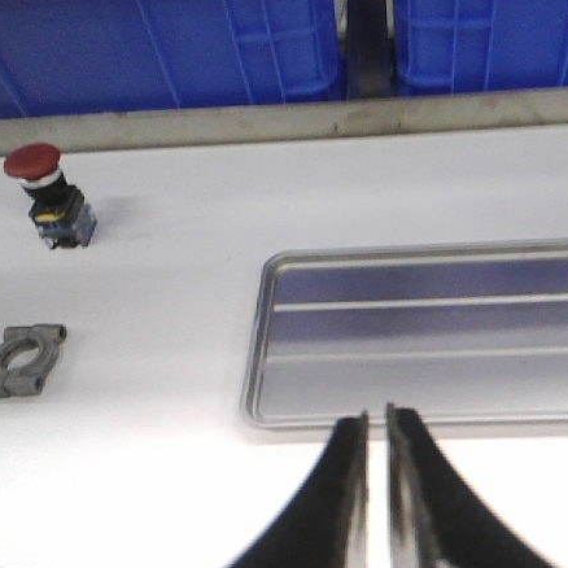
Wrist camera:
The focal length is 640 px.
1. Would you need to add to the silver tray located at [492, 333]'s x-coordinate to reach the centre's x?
no
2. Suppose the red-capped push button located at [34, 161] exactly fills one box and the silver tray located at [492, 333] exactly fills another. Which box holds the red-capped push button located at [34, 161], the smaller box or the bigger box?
the smaller box
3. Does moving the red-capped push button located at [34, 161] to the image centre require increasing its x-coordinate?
yes
